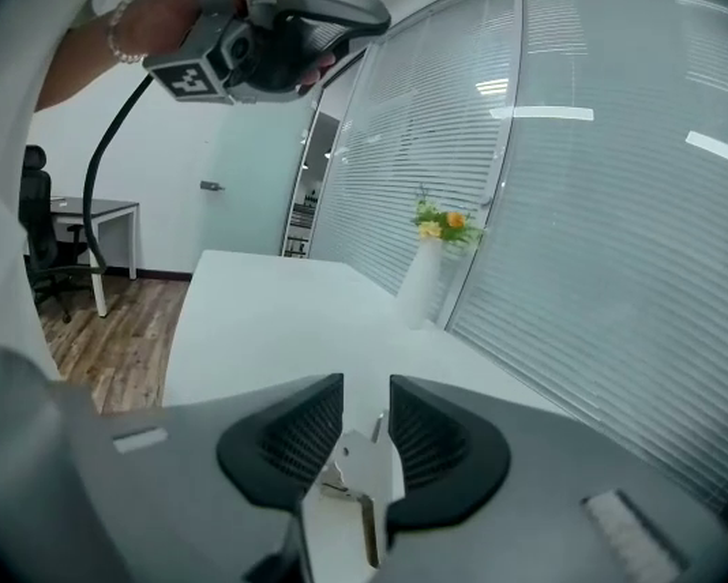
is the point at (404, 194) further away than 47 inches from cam No
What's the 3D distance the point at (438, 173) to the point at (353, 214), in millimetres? 502 millimetres
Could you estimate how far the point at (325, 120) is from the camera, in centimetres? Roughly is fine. 211 centimetres
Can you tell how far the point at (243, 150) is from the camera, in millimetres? 1584 millimetres
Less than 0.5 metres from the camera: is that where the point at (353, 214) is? No
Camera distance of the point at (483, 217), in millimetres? 483 millimetres
